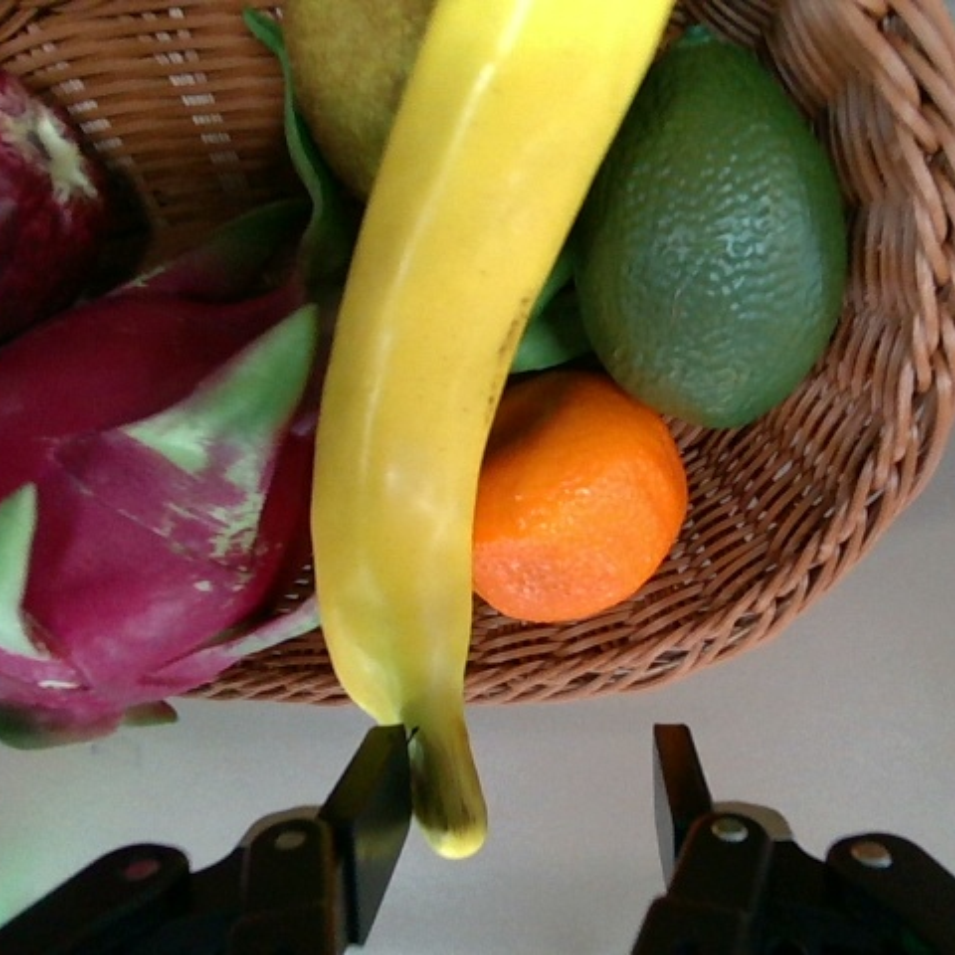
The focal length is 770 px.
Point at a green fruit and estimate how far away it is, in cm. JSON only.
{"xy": [709, 229], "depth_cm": 15.3}
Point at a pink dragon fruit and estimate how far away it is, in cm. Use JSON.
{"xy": [126, 448], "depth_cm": 16.6}
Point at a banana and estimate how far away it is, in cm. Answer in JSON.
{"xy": [524, 84], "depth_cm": 11.4}
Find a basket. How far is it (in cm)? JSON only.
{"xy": [174, 94], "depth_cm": 21.4}
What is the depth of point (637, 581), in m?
0.20
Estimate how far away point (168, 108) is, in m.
0.21
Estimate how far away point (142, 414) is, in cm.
16.8
